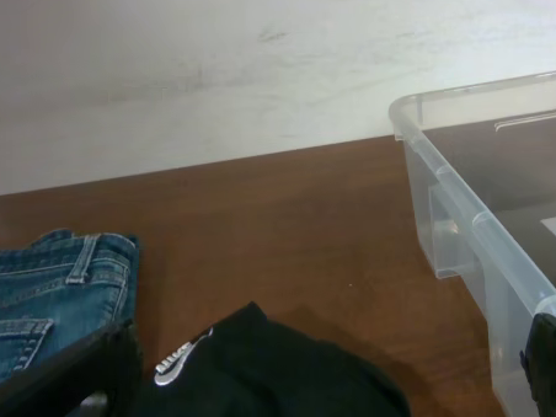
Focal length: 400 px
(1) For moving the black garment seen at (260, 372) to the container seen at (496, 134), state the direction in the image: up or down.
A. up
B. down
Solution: A. up
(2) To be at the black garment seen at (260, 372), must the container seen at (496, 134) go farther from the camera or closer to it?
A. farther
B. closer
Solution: B. closer
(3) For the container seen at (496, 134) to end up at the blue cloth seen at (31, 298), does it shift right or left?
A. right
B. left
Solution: B. left
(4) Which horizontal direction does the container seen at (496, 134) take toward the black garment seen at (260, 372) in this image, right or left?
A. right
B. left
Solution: B. left
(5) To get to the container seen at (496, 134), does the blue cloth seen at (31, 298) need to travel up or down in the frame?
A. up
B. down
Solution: A. up
